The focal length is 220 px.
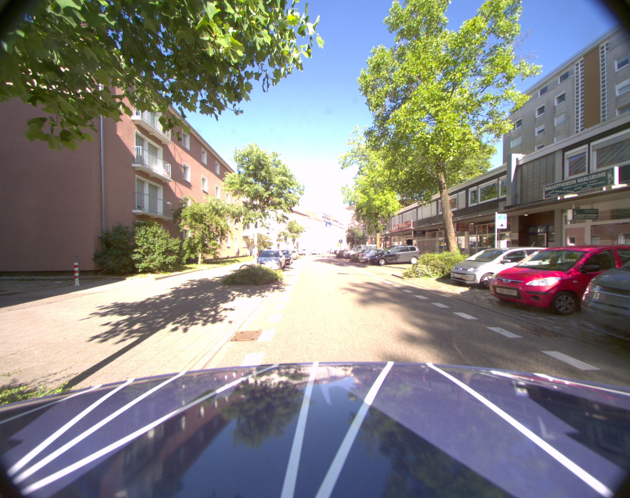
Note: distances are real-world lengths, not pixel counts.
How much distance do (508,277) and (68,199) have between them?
59.6 ft

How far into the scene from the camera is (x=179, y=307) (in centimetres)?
634

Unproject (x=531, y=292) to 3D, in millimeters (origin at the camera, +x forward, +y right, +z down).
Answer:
(5098, 4954, 944)

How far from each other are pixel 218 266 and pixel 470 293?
54.8 ft

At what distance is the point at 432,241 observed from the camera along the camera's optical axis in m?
25.5

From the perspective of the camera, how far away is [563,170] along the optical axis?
482 inches

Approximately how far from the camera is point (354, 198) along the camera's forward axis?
940 inches

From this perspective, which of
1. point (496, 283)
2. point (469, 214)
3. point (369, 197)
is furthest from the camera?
point (369, 197)

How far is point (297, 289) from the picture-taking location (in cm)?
922

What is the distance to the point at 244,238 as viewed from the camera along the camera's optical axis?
36.0m

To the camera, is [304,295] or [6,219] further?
[6,219]

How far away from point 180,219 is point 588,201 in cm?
2256

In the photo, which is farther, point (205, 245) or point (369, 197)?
point (369, 197)

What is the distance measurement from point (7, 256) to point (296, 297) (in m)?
14.5

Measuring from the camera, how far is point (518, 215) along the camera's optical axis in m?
13.8

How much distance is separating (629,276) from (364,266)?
15796 millimetres

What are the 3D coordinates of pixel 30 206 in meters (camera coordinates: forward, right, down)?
(10.70, -13.80, -2.19)

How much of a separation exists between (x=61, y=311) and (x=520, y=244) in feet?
73.2

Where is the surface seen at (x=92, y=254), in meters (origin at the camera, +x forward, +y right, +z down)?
(10.83, -10.93, 0.15)

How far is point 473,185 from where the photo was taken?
1906 centimetres

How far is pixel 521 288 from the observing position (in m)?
5.42

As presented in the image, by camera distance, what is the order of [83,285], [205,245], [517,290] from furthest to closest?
[205,245], [83,285], [517,290]

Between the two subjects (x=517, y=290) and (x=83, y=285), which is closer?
(x=517, y=290)
